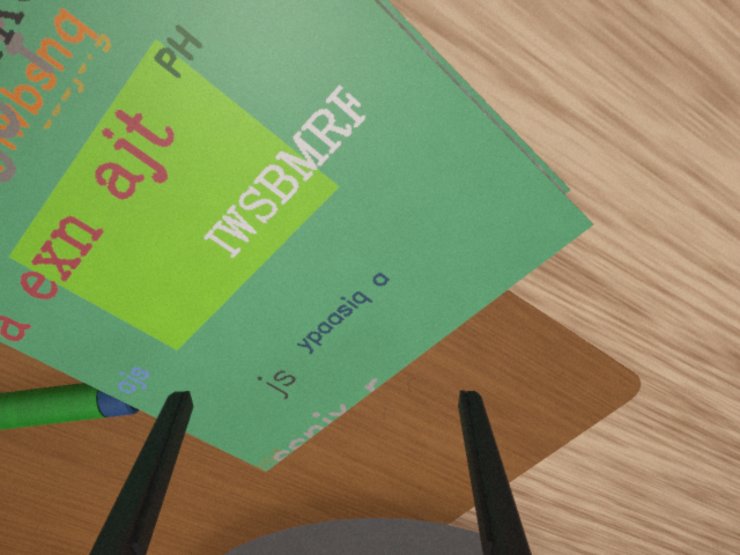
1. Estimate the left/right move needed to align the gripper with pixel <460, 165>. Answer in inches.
right 1.3
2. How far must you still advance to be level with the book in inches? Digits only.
1.5
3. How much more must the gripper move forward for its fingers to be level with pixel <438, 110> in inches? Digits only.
1.5
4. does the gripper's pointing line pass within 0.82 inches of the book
no
